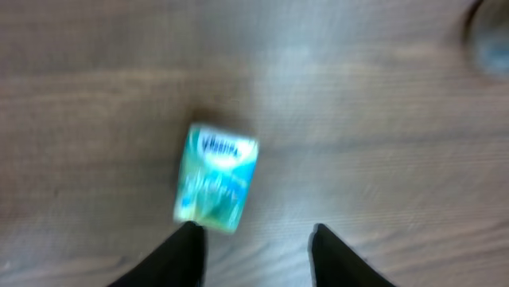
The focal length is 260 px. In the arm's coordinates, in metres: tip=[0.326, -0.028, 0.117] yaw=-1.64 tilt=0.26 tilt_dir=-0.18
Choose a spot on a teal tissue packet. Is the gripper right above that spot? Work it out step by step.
Teal tissue packet: at (219, 156)
Going straight down, the gripper lands at: (250, 164)
Error right in the picture ≈ -0.023 m
Error up in the picture ≈ 0.006 m
Picture right, in the arm's axes = (cos(yaw), sin(yaw)) = (cos(-1.64), sin(-1.64)) = (-0.069, -0.998)
Picture up, in the arm's axes = (-sin(yaw), cos(yaw)) = (0.998, -0.069)
Move = error right × picture right + error up × picture up = -0.023 × (-0.069, -0.998) + 0.006 × (0.998, -0.069) = (0.008, 0.023) m
New position = tip + move = (0.326, -0.028) + (0.008, 0.023) = (0.334, -0.005) m
Length of the move = √(0.008² + 0.023²) = 0.024 m
Lined up (within 0.02 m)? 0.024 ≥ 0.02, so no
